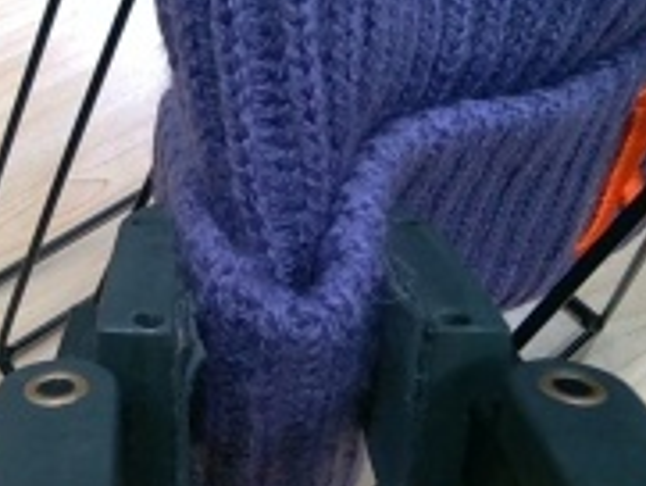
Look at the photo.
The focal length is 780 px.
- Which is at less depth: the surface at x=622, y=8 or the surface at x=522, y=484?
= surface at x=522, y=484
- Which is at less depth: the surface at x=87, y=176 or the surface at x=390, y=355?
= surface at x=390, y=355
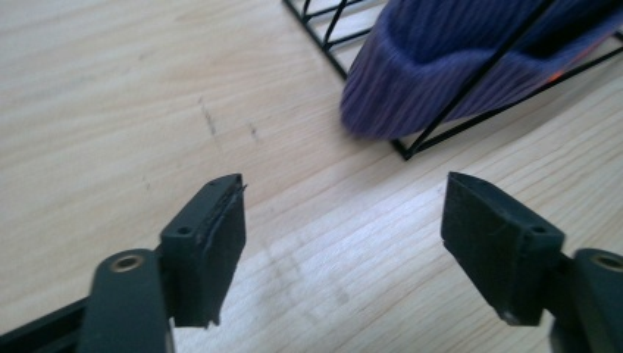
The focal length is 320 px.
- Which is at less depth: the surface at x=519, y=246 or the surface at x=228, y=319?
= surface at x=519, y=246
